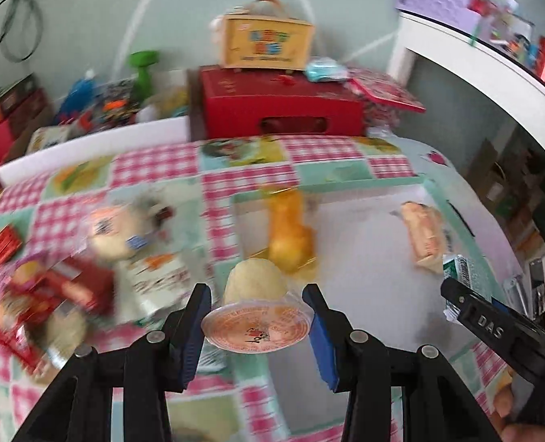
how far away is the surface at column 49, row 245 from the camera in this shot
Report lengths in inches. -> About 8.3 inches
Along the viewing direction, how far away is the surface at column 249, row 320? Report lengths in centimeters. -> About 10.3 centimeters
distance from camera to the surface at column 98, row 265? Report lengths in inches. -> About 7.6 inches
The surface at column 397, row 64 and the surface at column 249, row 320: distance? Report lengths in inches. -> About 31.1 inches
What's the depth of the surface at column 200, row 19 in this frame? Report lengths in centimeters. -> About 43.9 centimeters
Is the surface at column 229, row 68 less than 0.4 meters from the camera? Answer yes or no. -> No
